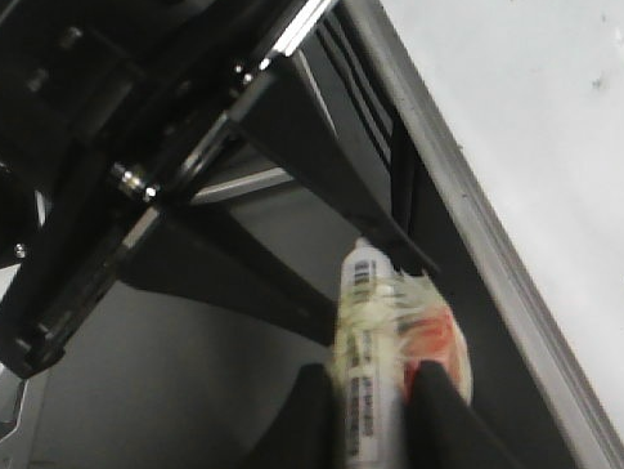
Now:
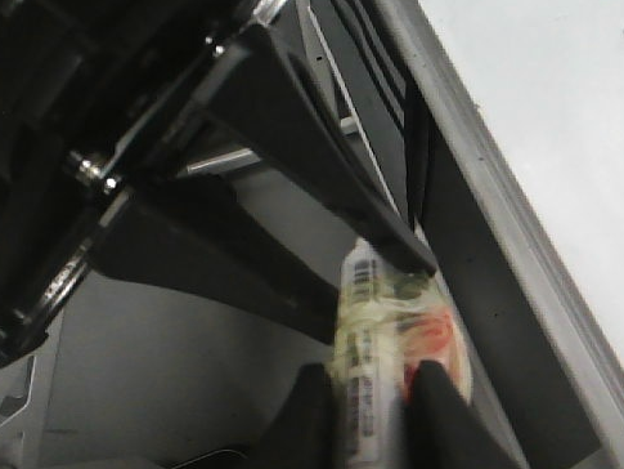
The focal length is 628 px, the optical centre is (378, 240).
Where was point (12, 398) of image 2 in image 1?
[1, 423]
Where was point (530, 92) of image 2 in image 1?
[510, 135]
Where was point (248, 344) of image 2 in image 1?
[231, 376]
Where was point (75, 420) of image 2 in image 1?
[51, 452]
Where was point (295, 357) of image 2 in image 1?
[279, 385]
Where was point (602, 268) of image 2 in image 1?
[575, 298]
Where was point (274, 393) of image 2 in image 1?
[255, 425]
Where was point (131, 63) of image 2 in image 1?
moved
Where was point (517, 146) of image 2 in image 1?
[498, 184]
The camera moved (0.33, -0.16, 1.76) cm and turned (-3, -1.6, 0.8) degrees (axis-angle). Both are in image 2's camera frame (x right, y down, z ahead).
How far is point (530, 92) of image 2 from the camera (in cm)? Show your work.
Match in image 1: (510, 135)
Lens distortion: small
Corrected for the turn = (510, 135) rotated by (3, 1.6, -0.8) degrees = (528, 98)
Disparity in y = 98 − 92 = 6 px, too small to triangulate
Depth by eye ≈ 26.5 cm
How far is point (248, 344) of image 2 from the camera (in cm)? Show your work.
Match in image 1: (231, 376)
Lens distortion: small
Corrected for the turn = (231, 376) rotated by (3, 1.6, -0.8) degrees = (252, 343)
Disparity in x = 252 − 248 = 4 px, too small to triangulate
Depth by eye ≈ 122.9 cm
